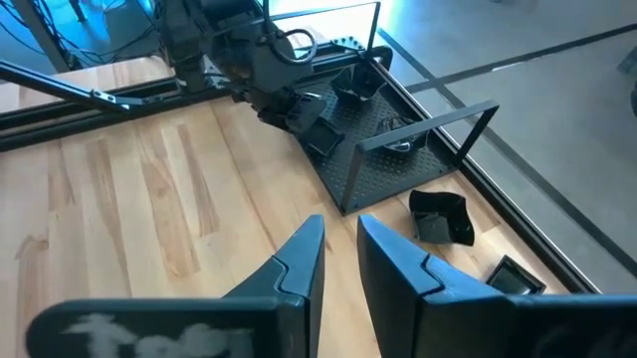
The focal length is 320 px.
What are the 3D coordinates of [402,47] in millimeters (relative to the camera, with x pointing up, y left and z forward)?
(955, -631, 2385)

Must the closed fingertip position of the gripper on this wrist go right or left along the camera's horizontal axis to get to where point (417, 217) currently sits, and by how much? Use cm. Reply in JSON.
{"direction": "right", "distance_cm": 14.3}

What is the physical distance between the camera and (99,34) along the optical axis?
211.6 cm

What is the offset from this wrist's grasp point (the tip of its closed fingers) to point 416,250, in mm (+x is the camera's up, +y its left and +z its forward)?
(0, -14, -29)

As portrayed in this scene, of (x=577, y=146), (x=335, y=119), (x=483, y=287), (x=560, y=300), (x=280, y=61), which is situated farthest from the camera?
(x=577, y=146)

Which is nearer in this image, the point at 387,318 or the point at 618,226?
the point at 387,318

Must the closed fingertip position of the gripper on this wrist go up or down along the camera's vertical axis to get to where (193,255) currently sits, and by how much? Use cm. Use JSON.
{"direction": "down", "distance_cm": 9.0}

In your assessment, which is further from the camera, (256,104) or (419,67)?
(419,67)

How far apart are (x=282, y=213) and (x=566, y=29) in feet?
11.00

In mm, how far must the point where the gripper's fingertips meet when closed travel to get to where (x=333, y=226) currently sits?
381

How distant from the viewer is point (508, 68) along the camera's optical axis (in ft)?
7.55

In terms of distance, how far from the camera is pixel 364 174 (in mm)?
546

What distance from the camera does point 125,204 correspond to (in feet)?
1.59

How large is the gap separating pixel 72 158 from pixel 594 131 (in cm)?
254.3

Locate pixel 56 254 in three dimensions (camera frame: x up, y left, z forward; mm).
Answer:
(-105, 351, 432)

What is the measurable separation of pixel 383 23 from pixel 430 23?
15.54 inches

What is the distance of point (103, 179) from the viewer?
1.667ft

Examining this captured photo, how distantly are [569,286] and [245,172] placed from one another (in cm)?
50.5

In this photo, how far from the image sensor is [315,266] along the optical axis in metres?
0.07

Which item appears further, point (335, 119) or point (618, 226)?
point (618, 226)

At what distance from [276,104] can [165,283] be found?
28.5 cm

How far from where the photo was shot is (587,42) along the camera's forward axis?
2589 millimetres

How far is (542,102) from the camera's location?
2.09 meters

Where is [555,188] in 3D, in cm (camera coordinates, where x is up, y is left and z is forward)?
(-6.2, -123.9, 166.4)

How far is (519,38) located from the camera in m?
2.57

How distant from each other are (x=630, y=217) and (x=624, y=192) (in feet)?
0.52

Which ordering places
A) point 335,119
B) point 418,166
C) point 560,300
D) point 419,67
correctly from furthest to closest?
point 419,67 → point 335,119 → point 418,166 → point 560,300
